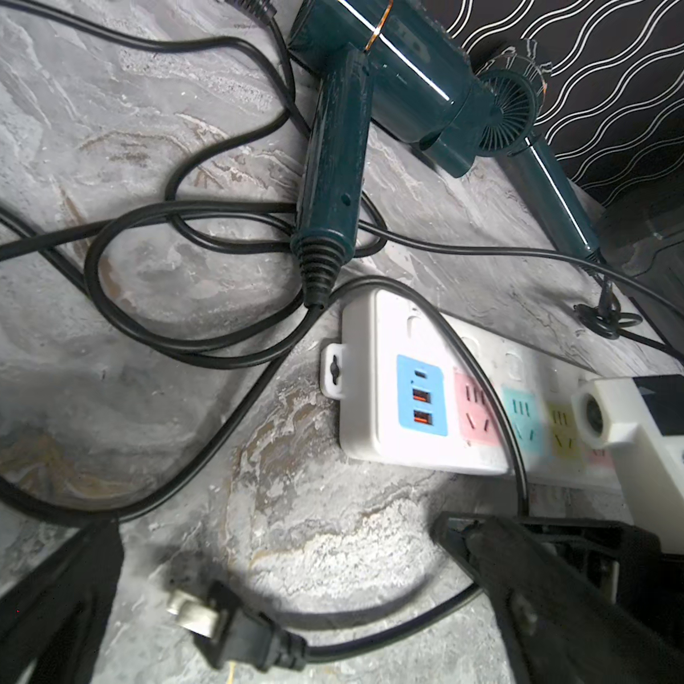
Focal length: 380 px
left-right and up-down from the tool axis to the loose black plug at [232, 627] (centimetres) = left by 2; down by 4
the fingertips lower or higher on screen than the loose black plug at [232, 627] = higher
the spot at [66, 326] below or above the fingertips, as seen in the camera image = above
